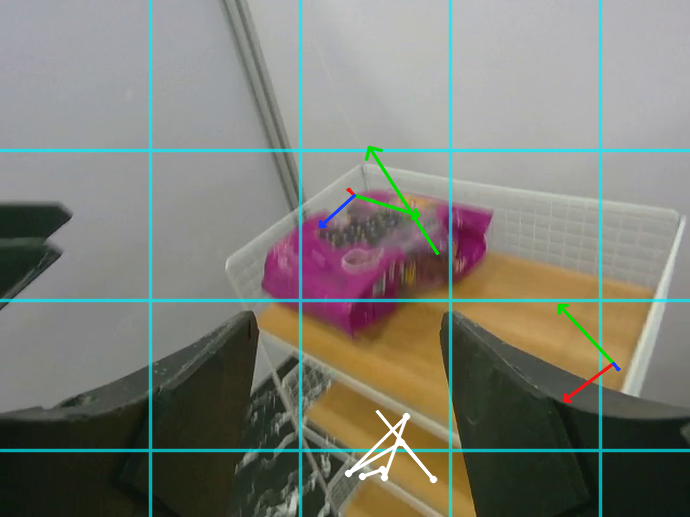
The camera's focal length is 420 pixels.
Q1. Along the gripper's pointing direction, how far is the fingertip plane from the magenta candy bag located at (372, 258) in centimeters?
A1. 13.7 centimetres

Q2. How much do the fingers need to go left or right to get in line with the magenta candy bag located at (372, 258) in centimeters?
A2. 2.1 centimetres to the right

